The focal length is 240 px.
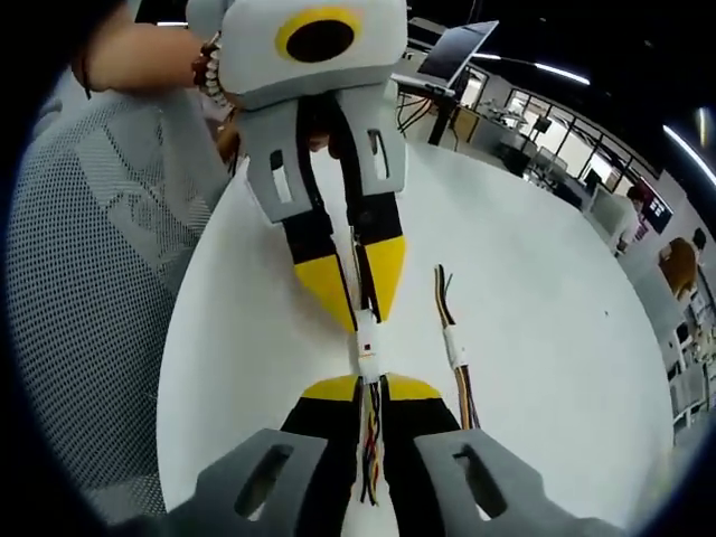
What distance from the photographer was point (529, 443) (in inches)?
4.60

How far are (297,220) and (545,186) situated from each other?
5.239 m

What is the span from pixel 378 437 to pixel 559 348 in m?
0.220

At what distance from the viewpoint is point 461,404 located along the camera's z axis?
0.136 m

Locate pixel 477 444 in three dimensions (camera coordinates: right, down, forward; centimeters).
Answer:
(3.2, 5.0, 5.0)

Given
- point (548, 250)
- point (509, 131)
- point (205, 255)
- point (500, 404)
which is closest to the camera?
point (500, 404)

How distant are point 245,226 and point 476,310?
0.736ft

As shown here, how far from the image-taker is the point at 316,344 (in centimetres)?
14.6

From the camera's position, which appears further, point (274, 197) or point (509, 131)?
point (509, 131)

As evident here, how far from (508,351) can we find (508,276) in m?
0.100

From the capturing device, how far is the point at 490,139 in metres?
3.736

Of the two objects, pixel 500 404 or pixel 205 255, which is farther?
pixel 205 255

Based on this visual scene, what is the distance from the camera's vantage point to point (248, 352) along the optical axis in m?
0.130

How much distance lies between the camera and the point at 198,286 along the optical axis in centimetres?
14.7

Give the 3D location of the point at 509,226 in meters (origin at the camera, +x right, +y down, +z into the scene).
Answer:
(0.230, -0.074, 0.328)

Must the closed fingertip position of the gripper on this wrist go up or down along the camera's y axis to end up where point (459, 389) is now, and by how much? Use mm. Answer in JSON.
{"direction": "down", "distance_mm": 28}

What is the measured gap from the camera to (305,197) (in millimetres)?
106

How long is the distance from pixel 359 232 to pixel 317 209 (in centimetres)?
2.4

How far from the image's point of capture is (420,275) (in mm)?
206

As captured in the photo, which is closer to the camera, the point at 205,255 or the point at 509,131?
the point at 205,255

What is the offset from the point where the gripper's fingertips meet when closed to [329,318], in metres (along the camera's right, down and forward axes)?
(-0.037, -0.024, 0.032)

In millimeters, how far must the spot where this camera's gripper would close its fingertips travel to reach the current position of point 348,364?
27

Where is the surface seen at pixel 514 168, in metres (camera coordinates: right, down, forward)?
(2.841, -2.011, 3.603)

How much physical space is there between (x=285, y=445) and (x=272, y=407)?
0.240 feet

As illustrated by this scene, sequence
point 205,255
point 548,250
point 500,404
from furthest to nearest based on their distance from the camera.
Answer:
point 548,250 > point 205,255 > point 500,404

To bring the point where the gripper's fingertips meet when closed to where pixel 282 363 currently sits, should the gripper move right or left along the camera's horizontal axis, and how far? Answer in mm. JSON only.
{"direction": "left", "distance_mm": 63}

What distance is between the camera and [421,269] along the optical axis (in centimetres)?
21.2
